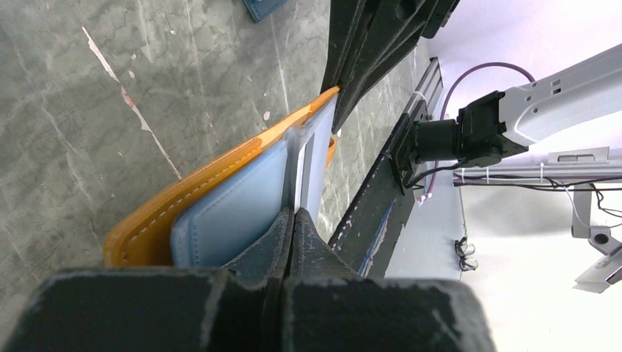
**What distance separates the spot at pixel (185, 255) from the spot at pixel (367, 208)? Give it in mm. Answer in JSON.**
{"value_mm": 306}

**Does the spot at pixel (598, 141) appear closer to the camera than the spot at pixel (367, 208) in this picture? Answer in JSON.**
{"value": false}

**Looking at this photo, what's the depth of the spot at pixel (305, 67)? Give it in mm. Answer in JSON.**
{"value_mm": 274}

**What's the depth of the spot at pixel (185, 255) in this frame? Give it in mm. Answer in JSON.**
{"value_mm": 82}

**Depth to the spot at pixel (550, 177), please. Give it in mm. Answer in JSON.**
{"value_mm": 698}

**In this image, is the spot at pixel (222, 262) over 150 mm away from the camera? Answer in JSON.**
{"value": false}

